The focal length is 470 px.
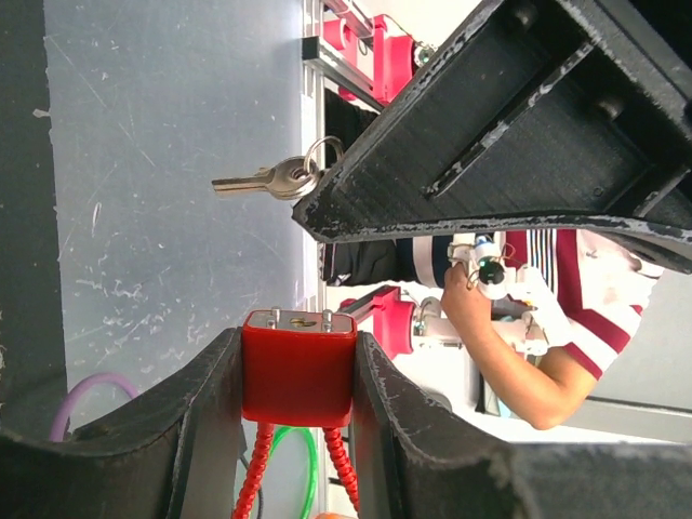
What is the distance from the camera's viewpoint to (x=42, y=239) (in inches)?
11.53

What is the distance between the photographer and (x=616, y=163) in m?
0.12

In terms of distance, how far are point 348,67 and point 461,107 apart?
2.318 ft

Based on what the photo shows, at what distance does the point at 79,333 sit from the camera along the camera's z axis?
1.052 feet

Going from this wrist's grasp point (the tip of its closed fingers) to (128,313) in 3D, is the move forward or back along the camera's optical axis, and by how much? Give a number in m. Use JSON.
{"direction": "forward", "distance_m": 0.215}

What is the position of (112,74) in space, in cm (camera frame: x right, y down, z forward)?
(-17.7, -14.1, 34.3)

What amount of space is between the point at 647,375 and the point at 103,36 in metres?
2.19

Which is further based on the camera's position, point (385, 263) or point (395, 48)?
point (385, 263)

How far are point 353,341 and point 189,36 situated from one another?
15.86 inches

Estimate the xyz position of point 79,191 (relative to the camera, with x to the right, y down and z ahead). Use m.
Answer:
(-0.189, -0.048, 0.318)

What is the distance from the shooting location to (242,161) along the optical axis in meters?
0.52

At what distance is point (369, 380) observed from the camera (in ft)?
0.33

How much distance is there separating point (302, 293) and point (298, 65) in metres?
0.32

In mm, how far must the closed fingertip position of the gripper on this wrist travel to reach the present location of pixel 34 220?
237

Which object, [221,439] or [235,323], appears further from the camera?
[235,323]

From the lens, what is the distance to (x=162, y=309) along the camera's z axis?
1.314ft

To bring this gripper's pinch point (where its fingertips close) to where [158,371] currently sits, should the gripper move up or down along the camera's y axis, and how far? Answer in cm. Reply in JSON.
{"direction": "down", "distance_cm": 7.3}

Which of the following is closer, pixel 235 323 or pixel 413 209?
pixel 413 209

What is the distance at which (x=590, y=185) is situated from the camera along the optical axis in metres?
0.12

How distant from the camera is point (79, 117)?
317 millimetres

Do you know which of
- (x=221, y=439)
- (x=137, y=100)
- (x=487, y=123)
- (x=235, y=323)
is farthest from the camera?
(x=235, y=323)

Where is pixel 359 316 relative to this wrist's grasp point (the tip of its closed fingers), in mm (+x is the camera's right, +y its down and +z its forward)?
(38, 78, 701)

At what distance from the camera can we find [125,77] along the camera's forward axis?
35.5 cm

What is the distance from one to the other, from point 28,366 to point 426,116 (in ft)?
0.98

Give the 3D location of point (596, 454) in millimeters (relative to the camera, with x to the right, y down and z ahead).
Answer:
(18, 14, 34)

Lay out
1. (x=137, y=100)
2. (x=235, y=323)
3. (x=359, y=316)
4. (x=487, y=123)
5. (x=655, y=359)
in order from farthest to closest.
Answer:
(x=655, y=359)
(x=359, y=316)
(x=235, y=323)
(x=137, y=100)
(x=487, y=123)

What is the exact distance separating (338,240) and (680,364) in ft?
7.24
